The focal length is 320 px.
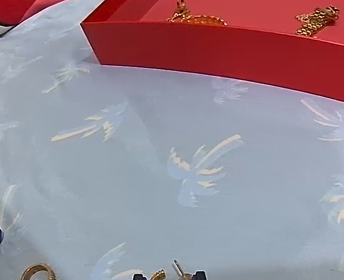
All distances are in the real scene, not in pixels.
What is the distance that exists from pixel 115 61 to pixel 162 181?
6.12 inches

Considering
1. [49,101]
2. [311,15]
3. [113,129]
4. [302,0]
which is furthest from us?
[302,0]

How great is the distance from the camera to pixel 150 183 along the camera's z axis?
17.3 cm

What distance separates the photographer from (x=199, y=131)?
0.661 ft

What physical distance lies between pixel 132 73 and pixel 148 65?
0.62 inches

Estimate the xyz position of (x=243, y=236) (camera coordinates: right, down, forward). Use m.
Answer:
(0.033, 0.043, 0.141)

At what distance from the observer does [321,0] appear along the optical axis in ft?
1.01

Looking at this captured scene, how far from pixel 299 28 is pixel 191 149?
175 millimetres

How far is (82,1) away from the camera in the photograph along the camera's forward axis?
1.366 feet

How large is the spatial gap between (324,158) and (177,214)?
0.296ft

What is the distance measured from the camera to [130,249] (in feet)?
0.47

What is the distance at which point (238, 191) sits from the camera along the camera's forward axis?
161mm

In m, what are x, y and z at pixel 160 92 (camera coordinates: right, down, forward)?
(-0.009, -0.037, 0.245)

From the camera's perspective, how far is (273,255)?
0.13m

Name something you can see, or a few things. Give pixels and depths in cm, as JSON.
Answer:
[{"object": "red box", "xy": [235, 51], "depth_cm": 22.5}]

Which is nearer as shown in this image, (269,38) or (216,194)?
(216,194)

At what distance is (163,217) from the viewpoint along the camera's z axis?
15.5cm

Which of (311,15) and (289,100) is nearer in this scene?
(289,100)
